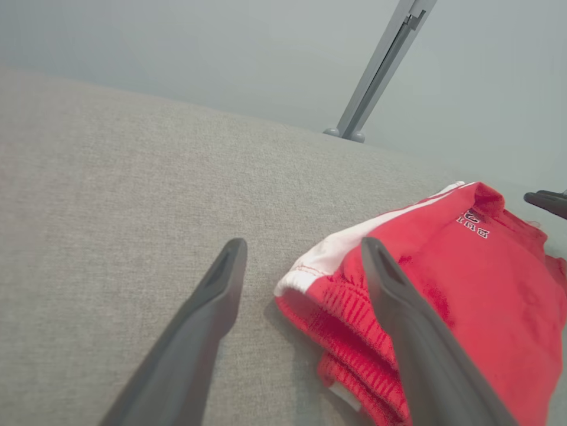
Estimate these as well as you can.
Find the distance between pixel 360,71 and pixel 149,320. I need it in inches. A rough figure will do. Answer in a sentence. -> Pixel 360,71 and pixel 149,320 are 23 inches apart.
Pixel 315,29 is how far from the camera? I need it in inches. A rough figure will do. Answer in a sentence. -> In this image, the depth of pixel 315,29 is roughly 20 inches.
what depth is pixel 417,135 at
I need it in inches. A rough figure will do. Answer in a sentence. -> From the lens, pixel 417,135 is about 28 inches away.
10 inches: is pixel 149,320 farther than that from the camera? True or false? -> False.
Estimate depth: pixel 234,271. I need it in inches. A rough figure will do. Answer in a sentence. -> Pixel 234,271 lies at roughly 4 inches from the camera.
